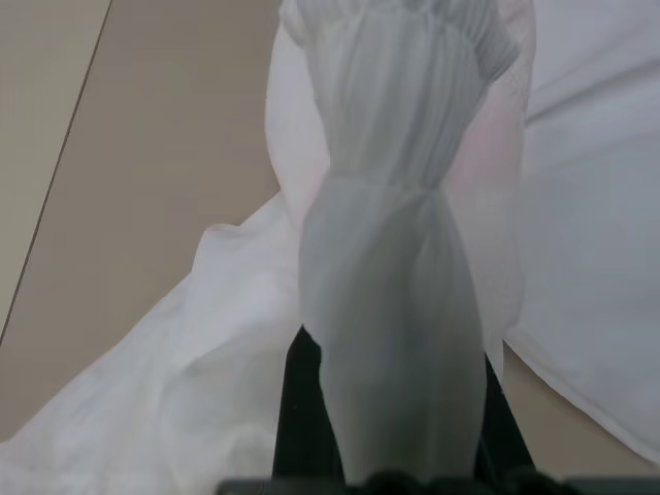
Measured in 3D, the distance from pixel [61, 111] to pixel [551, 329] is 31.7 centimetres.
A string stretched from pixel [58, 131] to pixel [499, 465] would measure 30.6 centimetres.
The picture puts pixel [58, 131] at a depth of 26.3 centimetres.
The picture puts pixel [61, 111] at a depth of 27.1 centimetres.
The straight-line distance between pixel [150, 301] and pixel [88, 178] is 9.2 centimetres.
